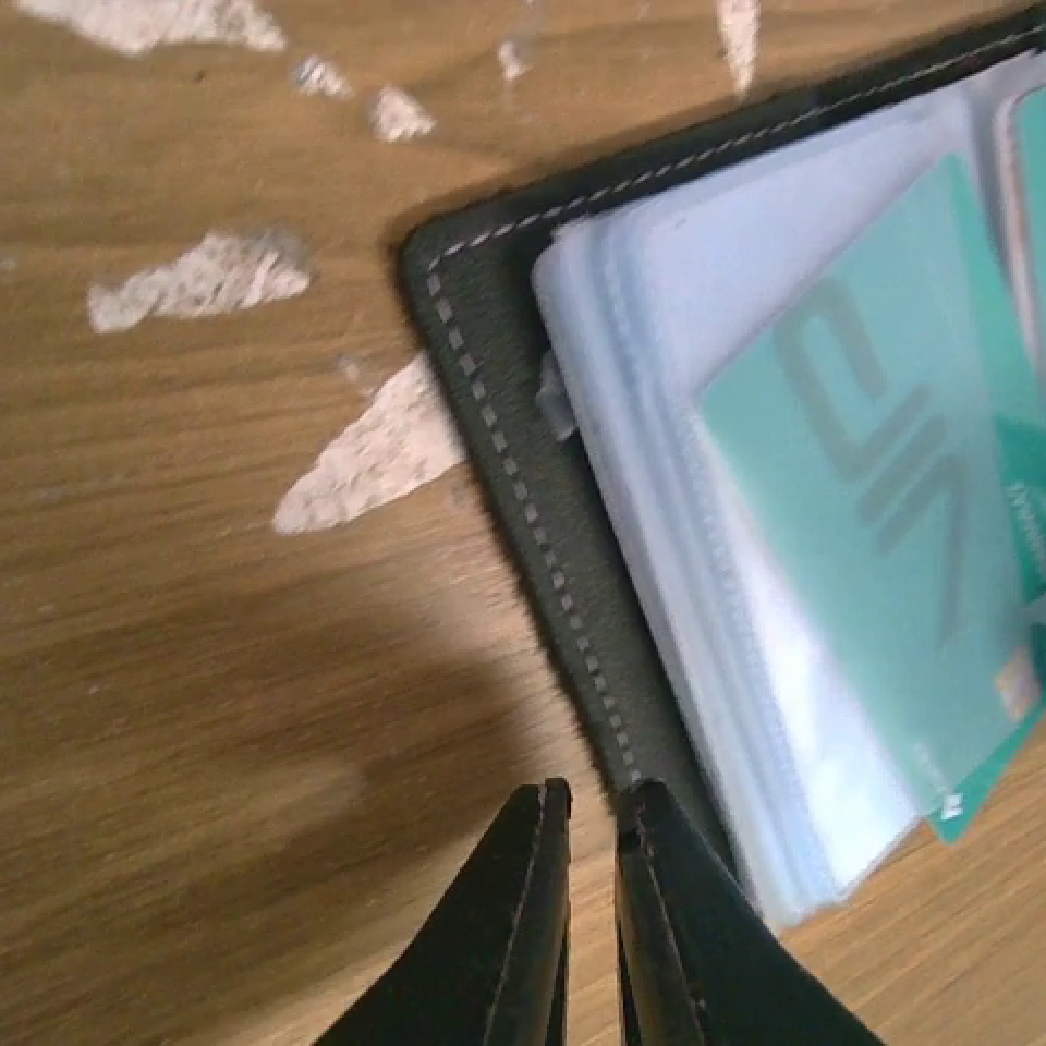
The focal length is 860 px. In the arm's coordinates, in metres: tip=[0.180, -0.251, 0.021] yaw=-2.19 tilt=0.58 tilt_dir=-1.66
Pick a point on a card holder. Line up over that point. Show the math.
Card holder: pixel (493, 436)
Going straight down, the gripper lands at: (538, 790)
Gap right in the picture ≈ -0.006 m
Gap up in the picture ≈ 0.045 m
Picture right, in the arm's axes = (cos(yaw), sin(yaw)) = (cos(-2.19), sin(-2.19)) = (-0.580, -0.814)
Picture up, in the arm's axes = (-sin(yaw), cos(yaw)) = (0.814, -0.580)
Move = gap right × picture right + gap up × picture up = -0.006 × (-0.580, -0.814) + 0.045 × (0.814, -0.580) = (0.040, -0.021) m
Goal = tip + move = (0.180, -0.251) + (0.040, -0.021) = (0.220, -0.272) m
Distance to move = √(0.040² + (-0.021)²) = 0.045 m
Lined up before moving (within 0.02 m)? 0.045 ≥ 0.02, so no
